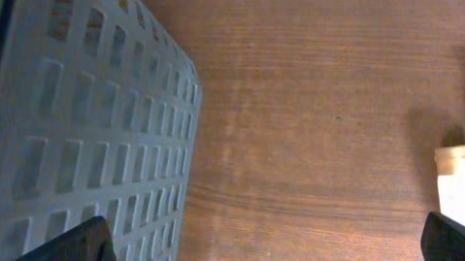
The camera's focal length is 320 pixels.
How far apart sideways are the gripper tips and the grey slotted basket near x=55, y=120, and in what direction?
About 10.2 centimeters to the left.
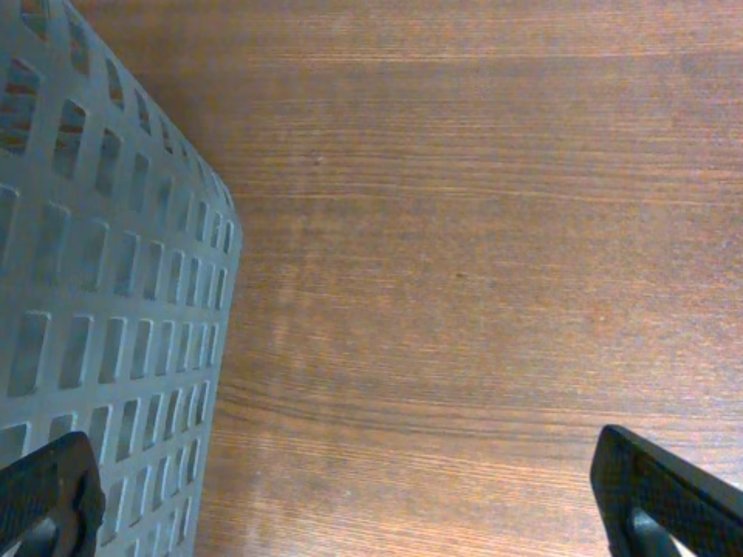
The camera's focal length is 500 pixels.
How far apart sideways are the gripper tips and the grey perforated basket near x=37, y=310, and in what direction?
About 10.1 centimeters to the left.
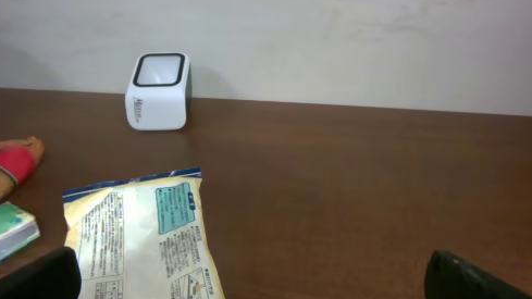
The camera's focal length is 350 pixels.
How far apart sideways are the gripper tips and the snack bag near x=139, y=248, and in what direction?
About 9.2 centimeters to the left.
